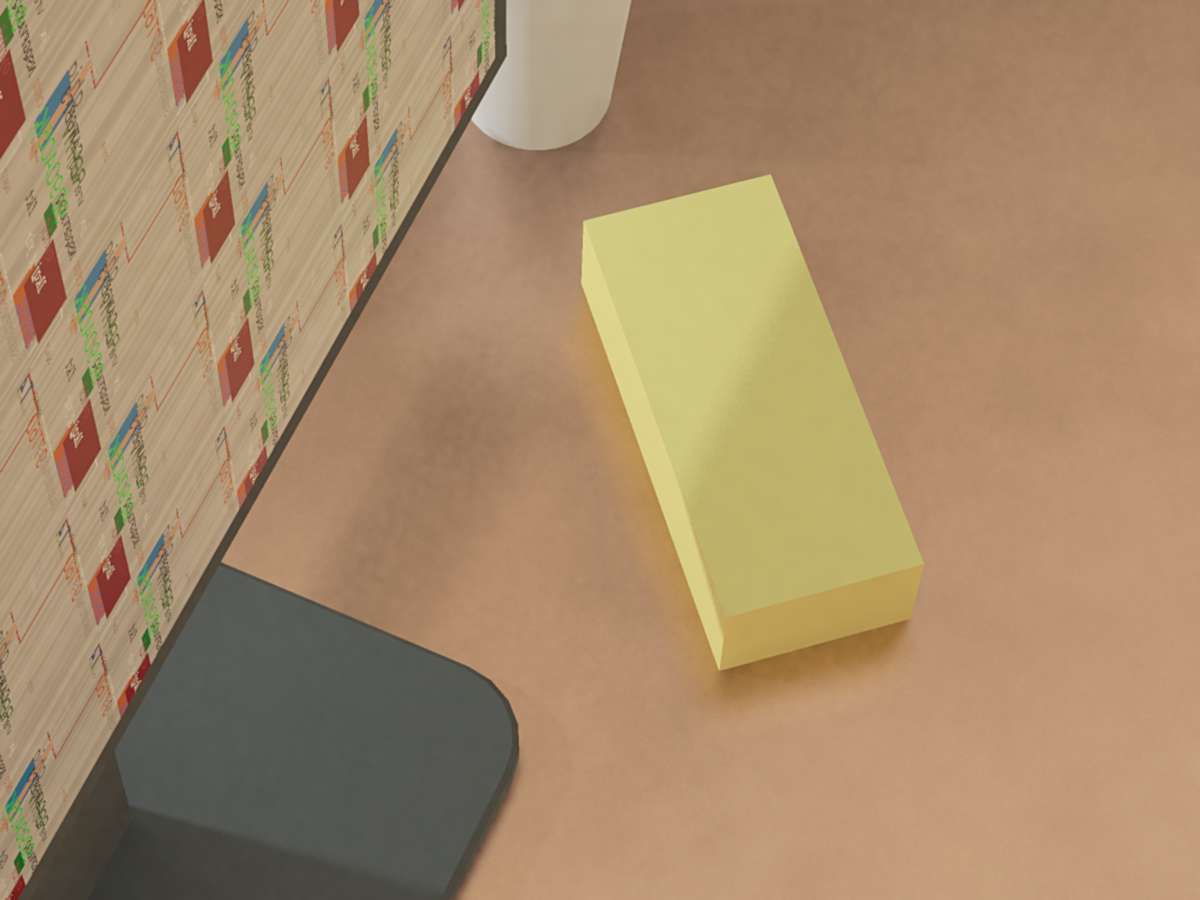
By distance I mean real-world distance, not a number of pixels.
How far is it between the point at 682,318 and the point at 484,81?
0.309ft

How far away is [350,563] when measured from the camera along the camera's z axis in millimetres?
981

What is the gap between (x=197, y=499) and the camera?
0.837 metres

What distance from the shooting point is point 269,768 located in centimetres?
93.9

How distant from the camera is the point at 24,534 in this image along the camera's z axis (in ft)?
2.377

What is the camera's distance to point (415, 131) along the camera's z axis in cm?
89.7

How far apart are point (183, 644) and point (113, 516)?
0.183m

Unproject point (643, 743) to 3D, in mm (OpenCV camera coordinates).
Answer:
(13, 84, 956)

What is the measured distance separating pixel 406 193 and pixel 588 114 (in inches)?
5.67

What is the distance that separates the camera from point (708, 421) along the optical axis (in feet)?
3.167

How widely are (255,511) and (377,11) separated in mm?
214

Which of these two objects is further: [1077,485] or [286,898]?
[1077,485]

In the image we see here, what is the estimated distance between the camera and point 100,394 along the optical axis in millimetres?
736

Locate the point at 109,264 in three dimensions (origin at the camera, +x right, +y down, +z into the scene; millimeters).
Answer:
(-105, -40, 710)

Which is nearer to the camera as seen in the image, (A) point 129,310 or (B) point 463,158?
(A) point 129,310

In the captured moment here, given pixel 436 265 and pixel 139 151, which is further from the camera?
pixel 436 265

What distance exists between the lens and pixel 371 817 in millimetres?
932

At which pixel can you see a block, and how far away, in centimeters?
(748,422), 96.6 centimeters
